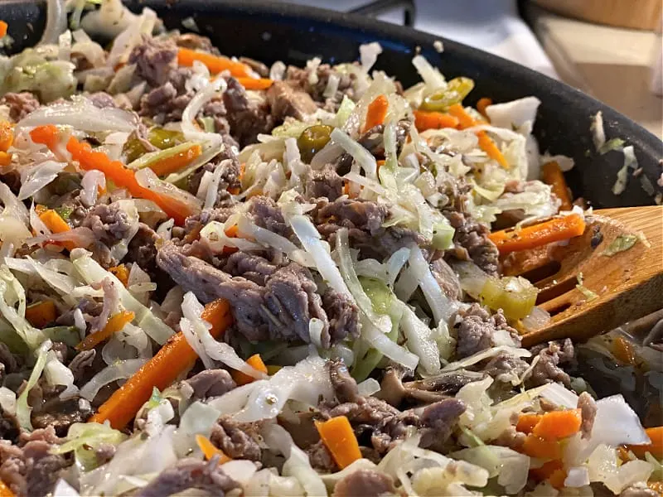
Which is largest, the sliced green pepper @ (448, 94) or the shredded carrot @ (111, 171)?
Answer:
the shredded carrot
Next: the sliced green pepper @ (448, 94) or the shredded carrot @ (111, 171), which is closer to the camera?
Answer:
the shredded carrot
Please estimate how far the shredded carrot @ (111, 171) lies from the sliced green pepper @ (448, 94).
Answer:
about 5.2 inches
